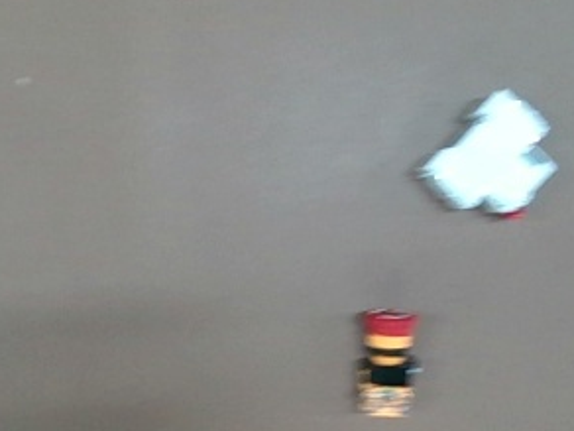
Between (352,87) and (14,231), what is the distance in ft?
0.910

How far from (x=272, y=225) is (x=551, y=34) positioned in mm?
246

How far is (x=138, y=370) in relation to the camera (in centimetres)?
57.7

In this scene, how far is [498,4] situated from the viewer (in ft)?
1.932

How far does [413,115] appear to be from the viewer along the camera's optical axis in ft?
1.925

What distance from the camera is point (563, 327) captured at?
594mm

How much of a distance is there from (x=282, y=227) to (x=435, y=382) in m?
0.169

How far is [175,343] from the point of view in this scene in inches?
22.77

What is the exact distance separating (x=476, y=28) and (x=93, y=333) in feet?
1.198

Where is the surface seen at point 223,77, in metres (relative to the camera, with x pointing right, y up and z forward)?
(-0.049, 0.101, 0.579)

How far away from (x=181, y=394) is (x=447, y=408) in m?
0.207

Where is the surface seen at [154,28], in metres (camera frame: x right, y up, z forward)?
(-0.099, 0.137, 0.576)

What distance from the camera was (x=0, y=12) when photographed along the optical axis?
0.570m

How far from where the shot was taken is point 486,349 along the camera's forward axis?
0.592 m

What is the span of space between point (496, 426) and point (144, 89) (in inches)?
14.69

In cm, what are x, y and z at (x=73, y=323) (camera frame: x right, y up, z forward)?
(-16.6, -8.4, 57.4)

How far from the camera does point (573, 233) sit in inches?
23.38

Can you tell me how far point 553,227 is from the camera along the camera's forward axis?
593 mm
